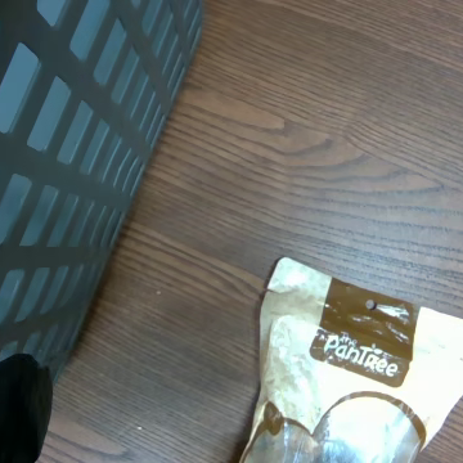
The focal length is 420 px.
From where this photo was taken, how far away is the dark grey slatted basket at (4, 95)? (Unit: cm) 12.3
Is the snack pouch sitting left or right of the fingertips? right
The dark grey slatted basket: lateral and vertical shift needed to align the TCP? (Unit: cm) Positive means left and down. 7.1, -5.5
